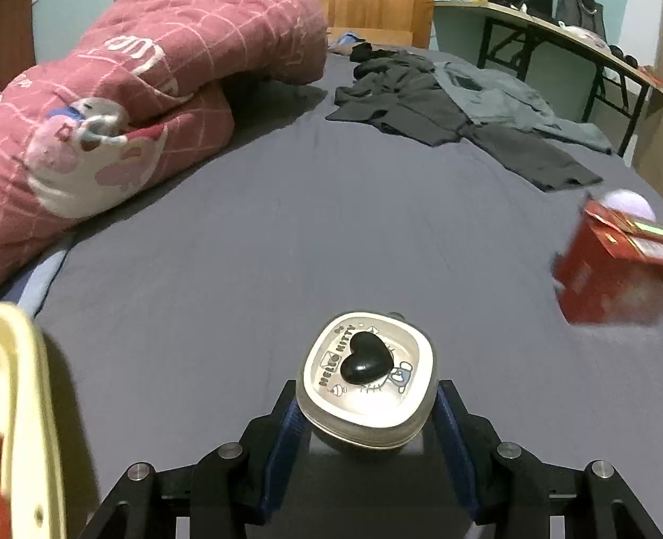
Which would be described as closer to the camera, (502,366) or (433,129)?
(502,366)

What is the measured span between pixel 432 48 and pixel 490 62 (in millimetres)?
283

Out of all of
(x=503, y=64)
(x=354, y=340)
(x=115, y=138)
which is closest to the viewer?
(x=354, y=340)

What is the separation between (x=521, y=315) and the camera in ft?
0.524

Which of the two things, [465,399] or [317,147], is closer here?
[465,399]

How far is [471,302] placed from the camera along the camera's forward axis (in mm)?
169

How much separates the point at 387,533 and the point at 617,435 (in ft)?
0.407

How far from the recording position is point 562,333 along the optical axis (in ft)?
0.485

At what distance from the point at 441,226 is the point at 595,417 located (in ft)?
0.521

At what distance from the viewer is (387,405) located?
0.087 m

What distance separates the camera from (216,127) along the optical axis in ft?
1.000

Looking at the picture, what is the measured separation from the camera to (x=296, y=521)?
0.098 m

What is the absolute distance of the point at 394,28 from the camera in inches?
45.94

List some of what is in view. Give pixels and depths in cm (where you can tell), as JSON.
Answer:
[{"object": "small white Hello Kitty box", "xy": [368, 385], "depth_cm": 9.1}, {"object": "pink quilt", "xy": [116, 107]}, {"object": "cream tray", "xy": [21, 420]}]

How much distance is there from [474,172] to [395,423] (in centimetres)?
26.4

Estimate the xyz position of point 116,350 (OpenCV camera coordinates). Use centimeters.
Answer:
(-12.7, 4.3, 15.7)

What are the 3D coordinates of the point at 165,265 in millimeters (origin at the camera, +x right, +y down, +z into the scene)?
(-115, -5, 205)

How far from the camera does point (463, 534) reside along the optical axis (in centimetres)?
8.7
